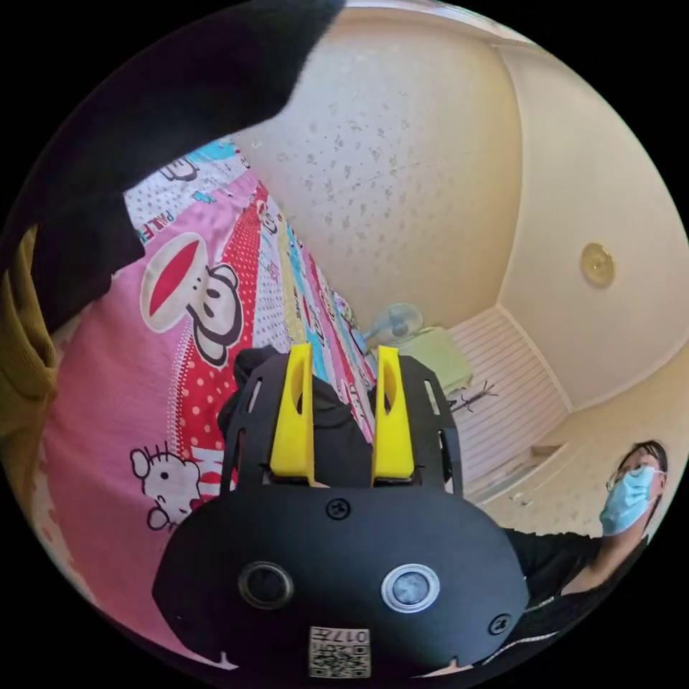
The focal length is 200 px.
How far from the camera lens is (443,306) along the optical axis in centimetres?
252.3

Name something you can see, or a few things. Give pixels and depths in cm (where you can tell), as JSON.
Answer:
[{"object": "mustard garment", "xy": [25, 344]}, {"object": "large dark fabric", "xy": [158, 93]}, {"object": "pink cartoon blanket", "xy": [108, 387]}, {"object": "black shirt", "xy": [336, 425]}, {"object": "face mask", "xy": [631, 495]}, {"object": "fan", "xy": [395, 323], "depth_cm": 169.6}]

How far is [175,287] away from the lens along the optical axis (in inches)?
7.33

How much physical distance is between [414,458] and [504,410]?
3.214 meters

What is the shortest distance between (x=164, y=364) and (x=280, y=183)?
4.435 feet

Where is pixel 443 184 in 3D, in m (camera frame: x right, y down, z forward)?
(0.777, -1.333, 1.182)

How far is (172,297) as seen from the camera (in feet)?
0.586

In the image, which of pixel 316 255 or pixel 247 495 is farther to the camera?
pixel 316 255

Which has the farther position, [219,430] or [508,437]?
[508,437]

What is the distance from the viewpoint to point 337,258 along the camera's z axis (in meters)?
1.547

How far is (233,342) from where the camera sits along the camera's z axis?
0.266 m

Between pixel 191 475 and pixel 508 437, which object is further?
pixel 508 437

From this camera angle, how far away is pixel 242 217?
488mm

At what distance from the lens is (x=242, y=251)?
0.400 metres

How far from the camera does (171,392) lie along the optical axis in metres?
0.142

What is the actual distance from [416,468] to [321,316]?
37.56 inches

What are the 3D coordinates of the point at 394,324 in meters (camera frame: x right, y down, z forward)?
(0.413, -0.235, 1.703)

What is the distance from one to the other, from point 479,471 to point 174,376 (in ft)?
10.457
